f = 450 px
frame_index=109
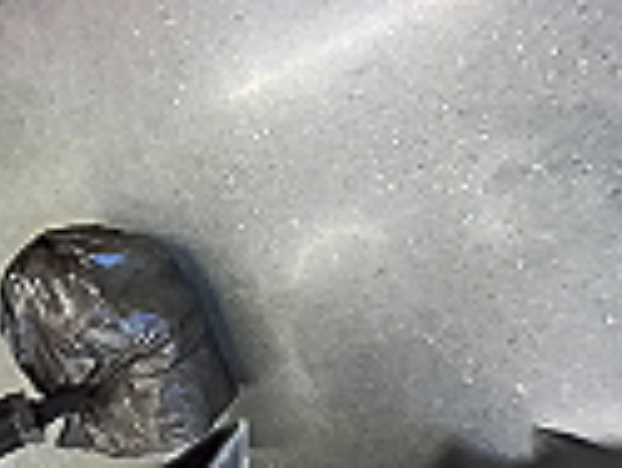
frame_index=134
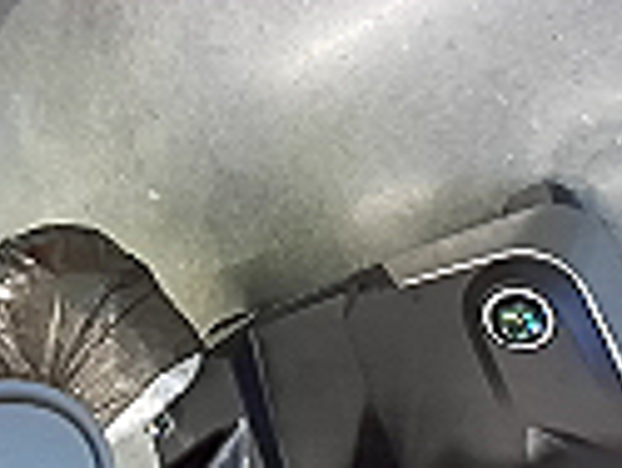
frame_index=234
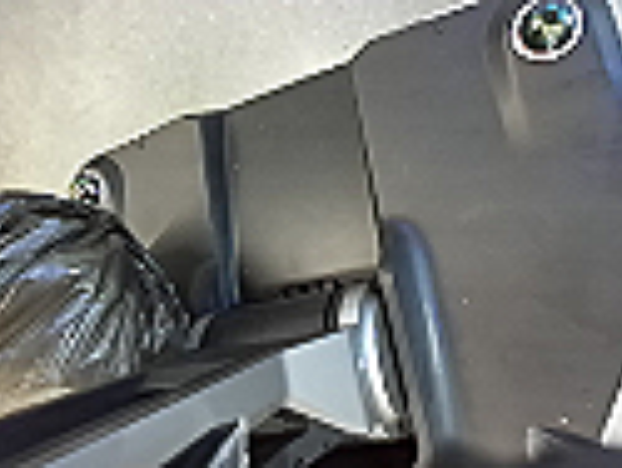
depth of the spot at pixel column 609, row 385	32.9 cm
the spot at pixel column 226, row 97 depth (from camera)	84.2 cm
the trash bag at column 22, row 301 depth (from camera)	30.5 cm
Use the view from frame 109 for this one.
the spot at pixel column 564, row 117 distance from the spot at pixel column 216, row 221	45.8 cm
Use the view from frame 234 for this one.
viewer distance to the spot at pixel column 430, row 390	36.6 cm
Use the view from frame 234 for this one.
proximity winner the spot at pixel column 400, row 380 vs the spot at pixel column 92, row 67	the spot at pixel column 400, row 380
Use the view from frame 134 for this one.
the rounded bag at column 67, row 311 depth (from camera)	59.0 cm
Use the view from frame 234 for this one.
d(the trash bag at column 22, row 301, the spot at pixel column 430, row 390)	30.8 cm
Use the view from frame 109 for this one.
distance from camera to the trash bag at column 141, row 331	60.6 cm
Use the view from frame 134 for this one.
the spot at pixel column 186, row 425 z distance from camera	64.4 cm
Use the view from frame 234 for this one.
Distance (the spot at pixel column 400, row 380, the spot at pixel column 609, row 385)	15.5 cm
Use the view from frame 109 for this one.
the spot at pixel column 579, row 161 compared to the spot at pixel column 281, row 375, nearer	the spot at pixel column 579, row 161
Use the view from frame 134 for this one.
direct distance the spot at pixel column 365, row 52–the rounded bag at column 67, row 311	55.6 cm
